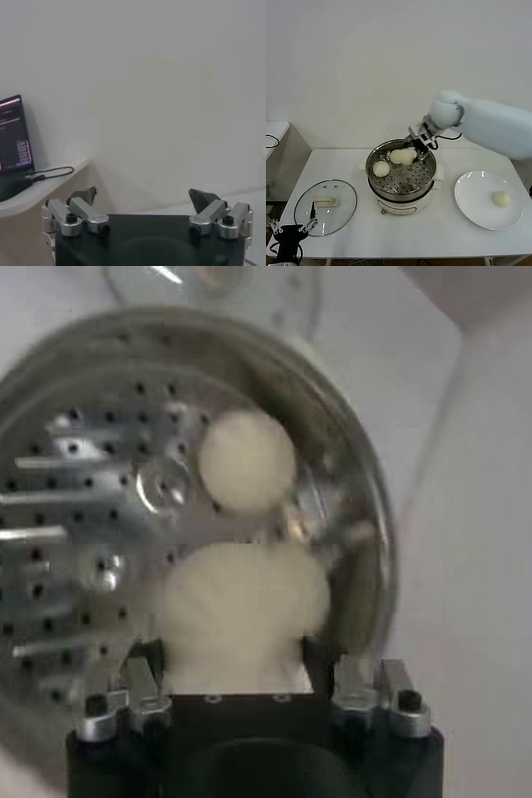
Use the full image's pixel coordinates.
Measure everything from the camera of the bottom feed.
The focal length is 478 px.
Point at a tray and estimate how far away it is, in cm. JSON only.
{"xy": [60, 540], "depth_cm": 31.6}
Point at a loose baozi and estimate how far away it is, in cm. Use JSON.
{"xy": [247, 461], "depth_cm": 33.7}
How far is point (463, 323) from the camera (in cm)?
72.5
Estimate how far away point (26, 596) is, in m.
0.30
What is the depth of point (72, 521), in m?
0.32
